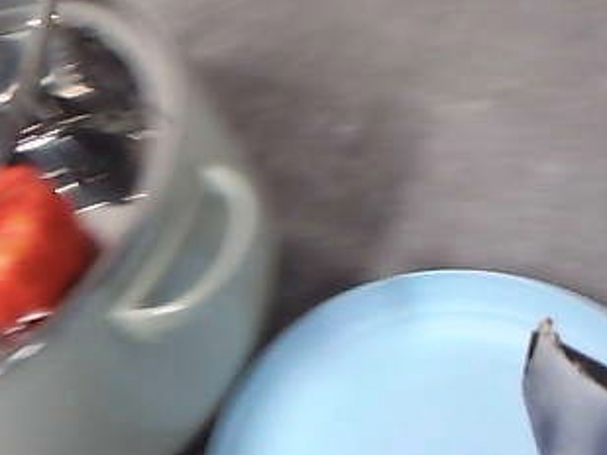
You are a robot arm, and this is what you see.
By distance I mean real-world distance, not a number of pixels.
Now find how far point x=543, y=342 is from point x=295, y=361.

11.3 inches

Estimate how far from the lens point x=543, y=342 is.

4.9 inches

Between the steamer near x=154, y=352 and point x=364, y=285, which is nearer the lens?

the steamer near x=154, y=352

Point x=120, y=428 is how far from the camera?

13.8 inches

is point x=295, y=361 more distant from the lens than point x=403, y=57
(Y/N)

N

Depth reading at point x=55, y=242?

15.1 inches

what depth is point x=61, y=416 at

12.9 inches

